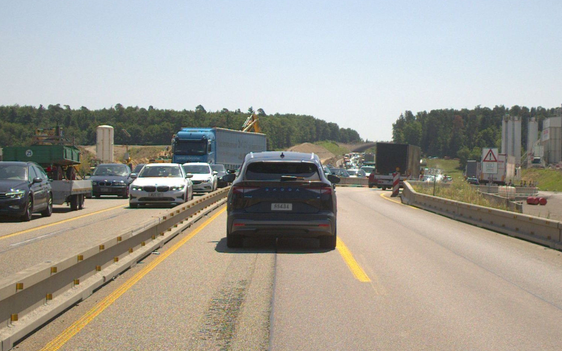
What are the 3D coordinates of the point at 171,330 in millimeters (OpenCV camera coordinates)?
(-966, 1362, 11358)

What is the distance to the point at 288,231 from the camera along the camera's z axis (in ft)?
65.0

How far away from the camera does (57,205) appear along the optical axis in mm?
33624

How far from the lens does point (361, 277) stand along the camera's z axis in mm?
16275

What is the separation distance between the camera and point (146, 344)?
34.4 feet

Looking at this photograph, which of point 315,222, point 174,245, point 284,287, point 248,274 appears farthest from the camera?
point 174,245

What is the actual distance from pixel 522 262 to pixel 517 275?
7.93ft

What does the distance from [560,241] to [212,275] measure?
9531mm

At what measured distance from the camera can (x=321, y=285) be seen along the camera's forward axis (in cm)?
1528

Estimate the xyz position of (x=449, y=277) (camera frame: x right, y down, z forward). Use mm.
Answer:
(2179, 1324, 16577)

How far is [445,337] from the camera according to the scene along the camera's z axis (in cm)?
1097

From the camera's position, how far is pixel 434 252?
69.2ft

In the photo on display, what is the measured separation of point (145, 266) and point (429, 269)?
395 centimetres

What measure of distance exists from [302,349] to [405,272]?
716cm

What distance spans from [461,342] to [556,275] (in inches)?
290

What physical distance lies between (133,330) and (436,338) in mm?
2629

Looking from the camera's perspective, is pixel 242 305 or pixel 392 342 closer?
pixel 392 342

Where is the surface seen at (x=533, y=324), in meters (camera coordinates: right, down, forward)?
(2.38, 1.40, 12.07)

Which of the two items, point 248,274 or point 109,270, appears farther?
point 248,274

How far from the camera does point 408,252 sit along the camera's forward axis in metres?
21.0

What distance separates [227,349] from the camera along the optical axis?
33.1 feet

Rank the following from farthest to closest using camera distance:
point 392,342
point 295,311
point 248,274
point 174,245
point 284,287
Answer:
point 174,245 → point 248,274 → point 284,287 → point 295,311 → point 392,342

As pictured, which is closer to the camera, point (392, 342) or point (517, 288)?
point (392, 342)
